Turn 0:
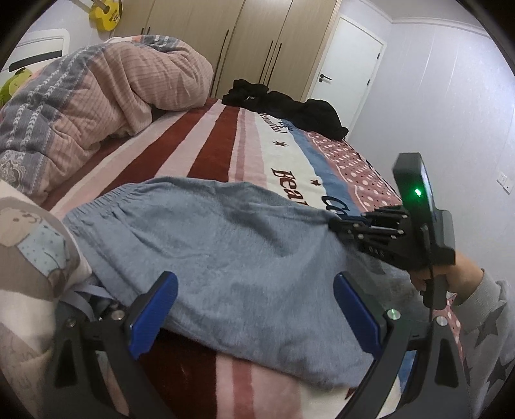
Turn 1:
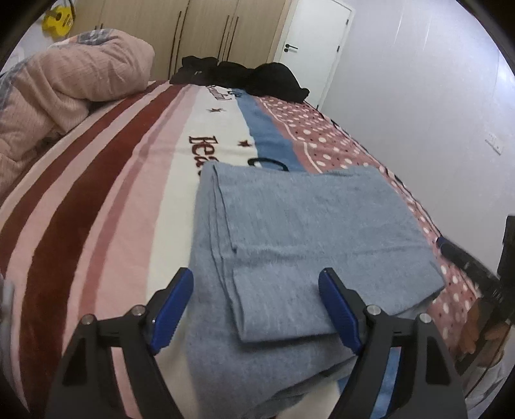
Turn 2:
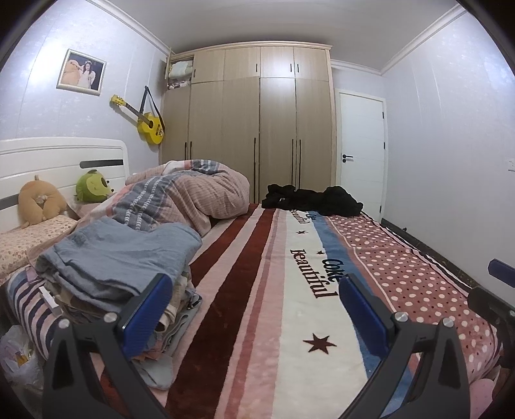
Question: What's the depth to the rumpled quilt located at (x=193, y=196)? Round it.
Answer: 0.75 m

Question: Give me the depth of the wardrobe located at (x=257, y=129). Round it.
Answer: 2.04 m

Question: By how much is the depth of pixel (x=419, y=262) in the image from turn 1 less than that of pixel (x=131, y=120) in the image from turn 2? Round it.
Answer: 1.45 m

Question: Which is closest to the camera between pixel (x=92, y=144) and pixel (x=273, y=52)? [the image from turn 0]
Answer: Pixel (x=92, y=144)

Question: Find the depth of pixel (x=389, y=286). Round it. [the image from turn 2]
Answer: 0.39 m

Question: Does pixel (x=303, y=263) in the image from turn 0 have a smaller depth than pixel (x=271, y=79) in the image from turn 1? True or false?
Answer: True

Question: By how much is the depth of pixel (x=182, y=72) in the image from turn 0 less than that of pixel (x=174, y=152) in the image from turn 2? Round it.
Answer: 1.69 m

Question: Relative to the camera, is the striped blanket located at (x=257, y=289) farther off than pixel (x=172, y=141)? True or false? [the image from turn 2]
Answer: False

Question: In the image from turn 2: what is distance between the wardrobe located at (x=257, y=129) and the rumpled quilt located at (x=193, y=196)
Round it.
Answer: 1.59 m

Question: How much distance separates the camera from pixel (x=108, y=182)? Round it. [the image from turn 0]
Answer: 0.27 m

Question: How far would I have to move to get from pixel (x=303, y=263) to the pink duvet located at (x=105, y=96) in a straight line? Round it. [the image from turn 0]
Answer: 0.50 m

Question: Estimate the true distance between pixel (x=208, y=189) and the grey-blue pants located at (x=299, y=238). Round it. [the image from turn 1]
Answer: 0.09 m

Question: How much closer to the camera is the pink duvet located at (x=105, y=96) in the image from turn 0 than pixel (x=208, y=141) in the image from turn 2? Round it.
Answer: 1.85 m

